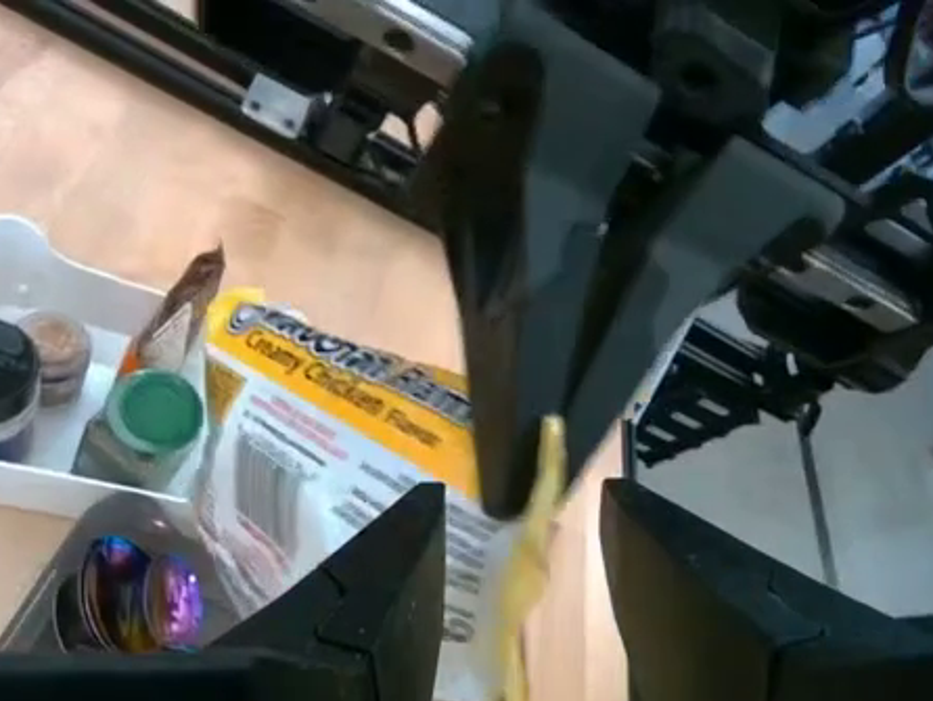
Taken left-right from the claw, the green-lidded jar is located 159 mm left.
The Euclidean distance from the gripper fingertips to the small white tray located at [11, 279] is 402 mm.
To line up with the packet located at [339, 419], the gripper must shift left.
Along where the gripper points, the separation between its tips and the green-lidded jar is 194 mm.
